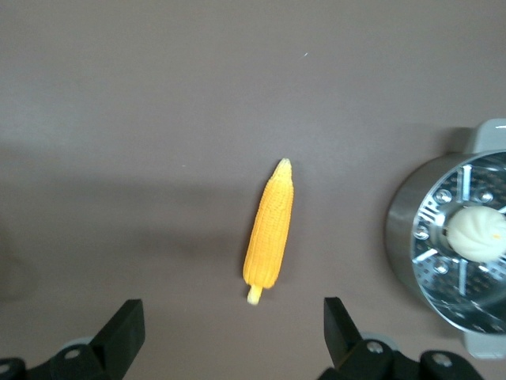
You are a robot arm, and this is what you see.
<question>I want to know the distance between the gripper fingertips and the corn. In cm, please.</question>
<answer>23.6</answer>
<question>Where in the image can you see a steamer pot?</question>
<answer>column 403, row 229</answer>
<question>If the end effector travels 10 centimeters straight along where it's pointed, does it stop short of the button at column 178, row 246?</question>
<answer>not in frame</answer>
